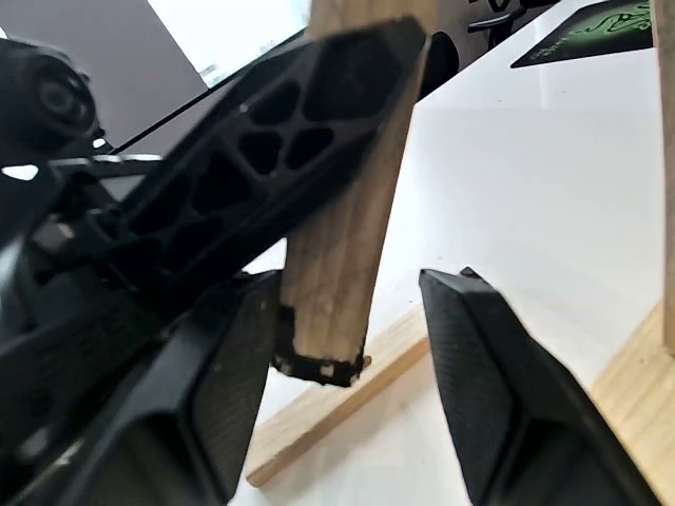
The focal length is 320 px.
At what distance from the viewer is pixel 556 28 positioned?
67.1 cm

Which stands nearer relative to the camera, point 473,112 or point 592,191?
point 592,191

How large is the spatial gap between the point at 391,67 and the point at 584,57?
671 millimetres

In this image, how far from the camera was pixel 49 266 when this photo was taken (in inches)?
2.80

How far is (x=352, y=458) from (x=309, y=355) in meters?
0.183

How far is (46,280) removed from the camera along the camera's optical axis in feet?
0.229

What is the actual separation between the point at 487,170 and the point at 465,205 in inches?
2.85

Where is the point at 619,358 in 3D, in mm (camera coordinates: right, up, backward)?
(156, -51, -181)

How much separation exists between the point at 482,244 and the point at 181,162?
0.313m

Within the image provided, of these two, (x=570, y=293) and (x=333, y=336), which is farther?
(x=570, y=293)

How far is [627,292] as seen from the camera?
22.9cm

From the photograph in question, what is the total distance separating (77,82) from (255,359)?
0.093m

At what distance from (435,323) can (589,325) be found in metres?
0.193

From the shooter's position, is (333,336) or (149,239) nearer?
(149,239)

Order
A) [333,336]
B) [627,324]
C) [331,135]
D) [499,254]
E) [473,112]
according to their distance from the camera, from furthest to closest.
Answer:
[473,112], [499,254], [627,324], [333,336], [331,135]

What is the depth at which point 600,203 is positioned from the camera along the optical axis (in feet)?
0.968

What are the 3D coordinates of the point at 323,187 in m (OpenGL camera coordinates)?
(-0.004, 0.017, -0.065)

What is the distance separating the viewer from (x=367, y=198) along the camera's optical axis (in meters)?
0.076

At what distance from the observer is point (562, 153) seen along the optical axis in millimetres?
371

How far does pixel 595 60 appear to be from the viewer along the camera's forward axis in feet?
1.625

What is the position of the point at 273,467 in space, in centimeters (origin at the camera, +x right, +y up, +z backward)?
(-5.4, -15.2, -24.6)

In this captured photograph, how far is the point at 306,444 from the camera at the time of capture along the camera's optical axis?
0.250 m

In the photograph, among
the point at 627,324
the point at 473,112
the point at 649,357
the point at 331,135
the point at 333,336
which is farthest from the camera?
the point at 473,112
